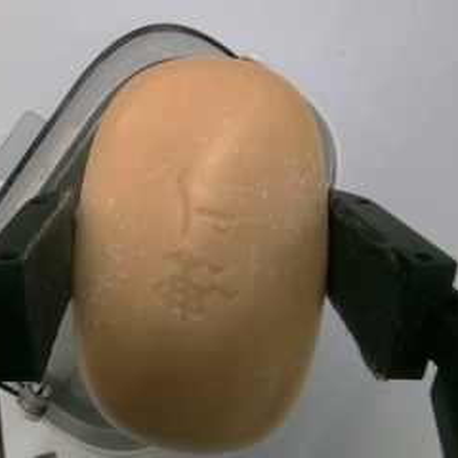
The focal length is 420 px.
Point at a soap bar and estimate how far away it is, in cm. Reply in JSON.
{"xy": [201, 233], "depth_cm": 7.8}
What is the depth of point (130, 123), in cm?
8.7
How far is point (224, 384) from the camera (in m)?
0.081
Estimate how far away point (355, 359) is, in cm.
16.6
